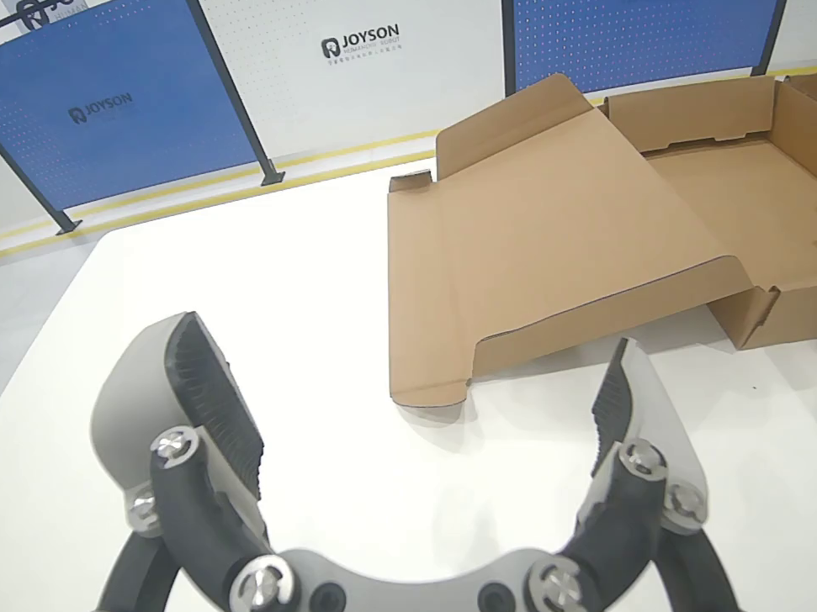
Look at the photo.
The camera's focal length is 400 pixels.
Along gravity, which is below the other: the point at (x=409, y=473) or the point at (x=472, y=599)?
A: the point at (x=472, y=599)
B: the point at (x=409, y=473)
B
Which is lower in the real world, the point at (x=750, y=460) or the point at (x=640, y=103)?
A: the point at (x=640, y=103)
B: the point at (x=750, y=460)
B
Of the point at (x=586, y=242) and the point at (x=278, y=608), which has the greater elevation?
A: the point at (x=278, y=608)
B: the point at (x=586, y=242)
A
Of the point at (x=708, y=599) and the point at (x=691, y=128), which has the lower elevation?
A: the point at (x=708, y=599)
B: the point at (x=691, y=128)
B
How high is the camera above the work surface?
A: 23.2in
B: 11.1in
B
